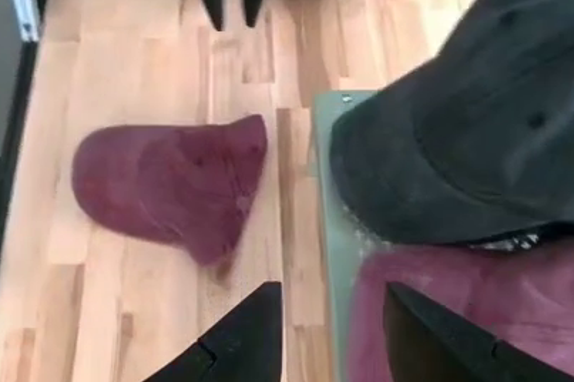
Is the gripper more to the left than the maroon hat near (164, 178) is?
no
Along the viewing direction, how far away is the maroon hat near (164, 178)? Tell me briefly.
Depth: 510 mm.
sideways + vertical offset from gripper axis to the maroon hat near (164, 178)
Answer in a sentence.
Move 156 mm to the left and 82 mm down.
